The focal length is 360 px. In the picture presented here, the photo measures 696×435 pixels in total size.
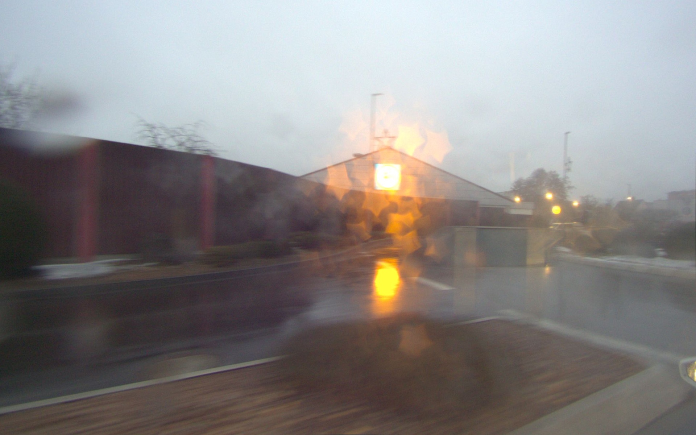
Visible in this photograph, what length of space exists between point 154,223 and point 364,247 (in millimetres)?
7977

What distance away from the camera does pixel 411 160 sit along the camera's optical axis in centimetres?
3498

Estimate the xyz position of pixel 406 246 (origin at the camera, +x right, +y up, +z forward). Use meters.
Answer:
(3.77, -1.71, 24.12)

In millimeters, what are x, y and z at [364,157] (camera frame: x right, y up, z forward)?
(1320, 5812, 34738)

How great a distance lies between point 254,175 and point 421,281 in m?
6.71

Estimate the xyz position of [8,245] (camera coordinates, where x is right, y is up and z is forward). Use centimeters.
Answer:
(-620, -45, 648)

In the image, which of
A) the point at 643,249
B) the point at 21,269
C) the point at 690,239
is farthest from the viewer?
the point at 643,249

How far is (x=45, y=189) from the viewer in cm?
827

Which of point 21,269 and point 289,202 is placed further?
point 289,202

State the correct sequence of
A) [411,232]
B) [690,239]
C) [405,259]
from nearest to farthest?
[690,239] < [411,232] < [405,259]

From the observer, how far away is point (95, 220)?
890 centimetres

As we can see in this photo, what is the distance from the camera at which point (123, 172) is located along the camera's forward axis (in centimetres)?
924

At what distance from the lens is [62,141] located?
841cm

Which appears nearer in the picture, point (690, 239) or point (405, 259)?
point (690, 239)

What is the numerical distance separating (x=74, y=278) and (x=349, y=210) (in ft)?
35.4

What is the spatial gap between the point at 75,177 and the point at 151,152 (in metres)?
1.83

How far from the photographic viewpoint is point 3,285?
20.6 ft

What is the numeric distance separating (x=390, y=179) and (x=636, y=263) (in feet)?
83.0

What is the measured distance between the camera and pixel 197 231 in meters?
10.7

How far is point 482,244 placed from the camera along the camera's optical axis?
3.66m

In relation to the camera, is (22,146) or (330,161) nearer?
(22,146)

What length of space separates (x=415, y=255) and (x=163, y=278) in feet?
66.7

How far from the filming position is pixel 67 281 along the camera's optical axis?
6623mm
